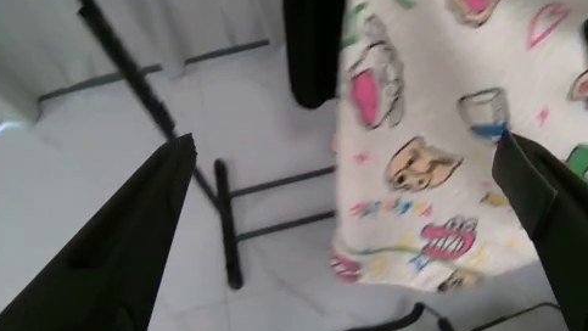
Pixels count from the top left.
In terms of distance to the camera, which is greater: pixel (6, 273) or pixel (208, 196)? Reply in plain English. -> Pixel (6, 273).
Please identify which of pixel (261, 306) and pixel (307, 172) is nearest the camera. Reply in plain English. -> Pixel (261, 306), by the look of it.
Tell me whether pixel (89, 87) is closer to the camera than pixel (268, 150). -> No
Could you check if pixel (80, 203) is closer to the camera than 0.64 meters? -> No
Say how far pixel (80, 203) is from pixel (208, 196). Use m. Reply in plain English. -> It's about 0.53 meters.
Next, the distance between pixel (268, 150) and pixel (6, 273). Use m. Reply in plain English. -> Approximately 0.85 meters.
